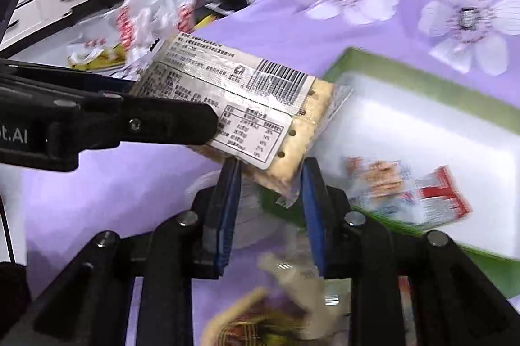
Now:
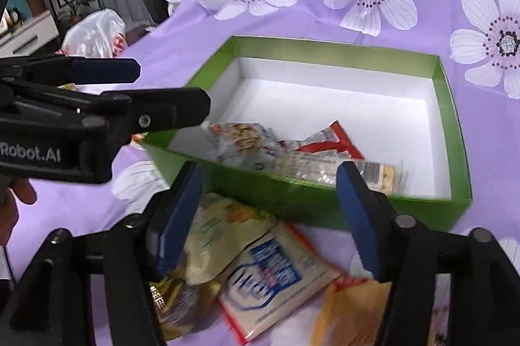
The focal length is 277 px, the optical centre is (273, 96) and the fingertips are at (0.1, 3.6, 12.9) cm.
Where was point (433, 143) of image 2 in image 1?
[518, 204]
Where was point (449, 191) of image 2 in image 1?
out of view
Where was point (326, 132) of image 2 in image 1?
[435, 177]
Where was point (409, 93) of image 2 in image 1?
[502, 147]
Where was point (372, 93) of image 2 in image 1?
[464, 137]
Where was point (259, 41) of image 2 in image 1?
[366, 57]
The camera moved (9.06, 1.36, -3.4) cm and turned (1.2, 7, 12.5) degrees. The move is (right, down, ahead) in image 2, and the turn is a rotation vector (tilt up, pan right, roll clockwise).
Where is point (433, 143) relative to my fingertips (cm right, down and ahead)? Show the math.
Match in image 1: (518, 204)
Lens distortion: too large to triangulate
Estimated depth ~ 26.3 cm
Right of the camera ~ 17.5 cm
Down from the camera ~ 5.1 cm
From the fingertips = (right, down, depth) - fingertips = (17.5, 5.1, 26.3) - (0.1, 3.6, 12.9) = (17.4, 1.5, 13.4) cm
Between the fingers? no
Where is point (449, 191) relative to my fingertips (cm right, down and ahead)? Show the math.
Match in image 1: out of view, so can't triangulate
Estimated depth ~ 18.6 cm
Right of the camera ~ 14.7 cm
Down from the camera ~ 7.9 cm
From the fingertips = (right, down, depth) - fingertips = (14.7, 7.9, 18.6) - (0.1, 3.6, 12.9) = (14.6, 4.3, 5.7) cm
Between the fingers? no
